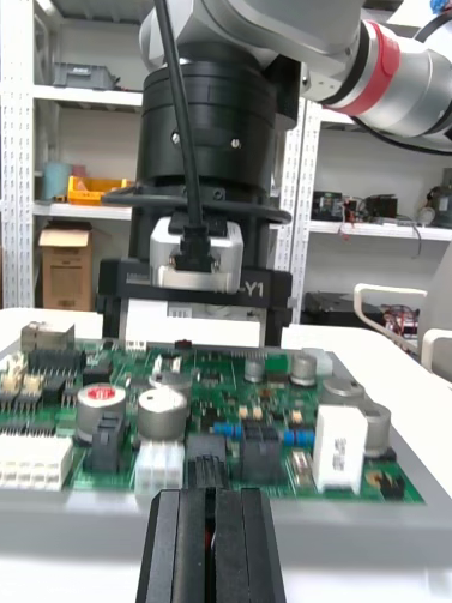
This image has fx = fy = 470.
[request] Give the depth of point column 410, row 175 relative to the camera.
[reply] 2.95 m
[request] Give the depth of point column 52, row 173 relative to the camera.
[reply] 2.45 m
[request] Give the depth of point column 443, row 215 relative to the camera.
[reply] 2.80 m
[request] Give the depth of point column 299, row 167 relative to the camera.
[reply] 2.41 m
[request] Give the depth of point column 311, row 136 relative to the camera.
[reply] 2.38 m
